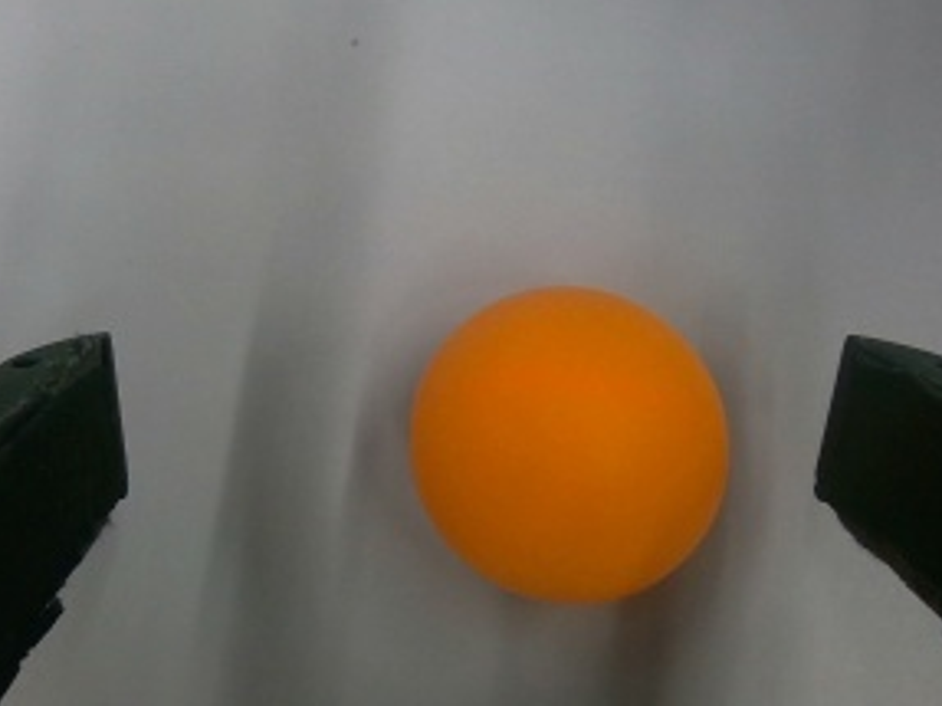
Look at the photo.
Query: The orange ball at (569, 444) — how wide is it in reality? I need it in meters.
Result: 0.038 meters
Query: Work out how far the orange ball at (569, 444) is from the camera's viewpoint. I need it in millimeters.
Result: 77 millimeters
